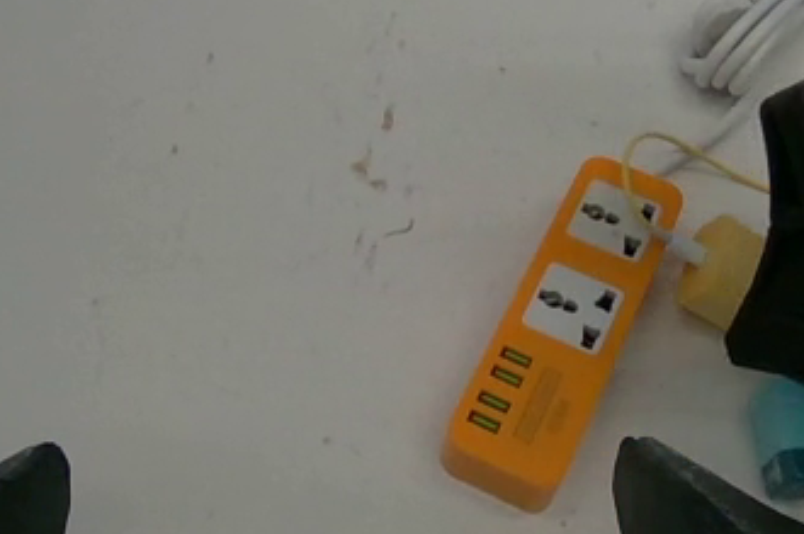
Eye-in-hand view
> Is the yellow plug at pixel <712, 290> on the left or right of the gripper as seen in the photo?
Right!
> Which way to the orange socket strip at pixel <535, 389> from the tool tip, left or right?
Going by the photo, right.
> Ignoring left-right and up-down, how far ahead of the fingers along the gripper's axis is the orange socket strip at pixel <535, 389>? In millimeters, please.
Approximately 141 millimeters.
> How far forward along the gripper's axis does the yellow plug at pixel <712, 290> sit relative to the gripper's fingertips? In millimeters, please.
Something like 187 millimeters.
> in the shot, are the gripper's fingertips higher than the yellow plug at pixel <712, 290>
No.
